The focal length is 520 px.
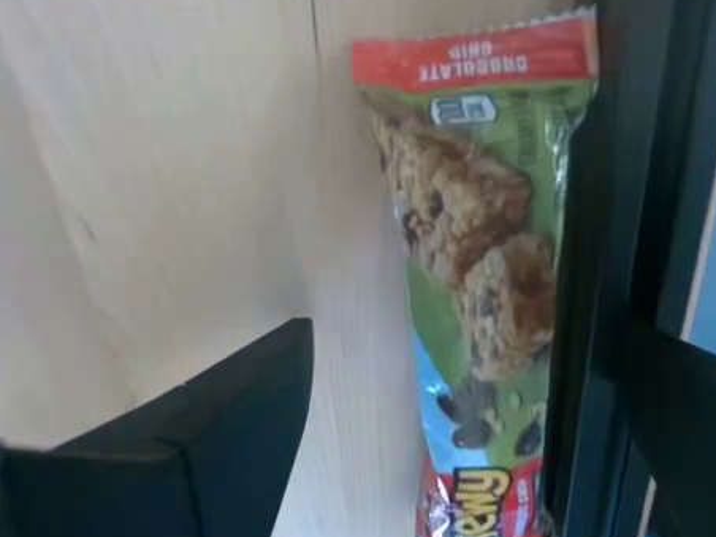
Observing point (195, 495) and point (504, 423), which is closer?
point (195, 495)

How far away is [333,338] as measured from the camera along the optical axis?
12.0cm

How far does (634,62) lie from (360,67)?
4.5 centimetres

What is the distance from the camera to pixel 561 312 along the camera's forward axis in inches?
3.82

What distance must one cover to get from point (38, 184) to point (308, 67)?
0.056 m

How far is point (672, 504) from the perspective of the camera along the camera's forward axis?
0.256 feet

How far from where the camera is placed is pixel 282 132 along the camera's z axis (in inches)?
3.92

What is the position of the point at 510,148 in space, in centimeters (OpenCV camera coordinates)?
(2.6, -2.0, 8.4)

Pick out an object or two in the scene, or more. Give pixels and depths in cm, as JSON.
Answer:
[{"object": "green-and-red granola bar", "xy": [482, 295], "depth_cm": 9.1}]

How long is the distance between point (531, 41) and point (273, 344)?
0.225 ft

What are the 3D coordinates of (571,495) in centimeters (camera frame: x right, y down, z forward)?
(4.7, 5.0, 11.1)

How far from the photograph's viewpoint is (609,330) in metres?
0.094

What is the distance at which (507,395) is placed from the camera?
0.325 ft

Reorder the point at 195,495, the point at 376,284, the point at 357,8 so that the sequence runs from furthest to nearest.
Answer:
the point at 376,284 → the point at 357,8 → the point at 195,495

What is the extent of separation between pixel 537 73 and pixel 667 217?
0.113 ft

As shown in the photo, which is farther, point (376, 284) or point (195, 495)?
point (376, 284)

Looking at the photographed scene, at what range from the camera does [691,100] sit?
0.257ft

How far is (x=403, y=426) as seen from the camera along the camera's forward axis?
0.133 meters
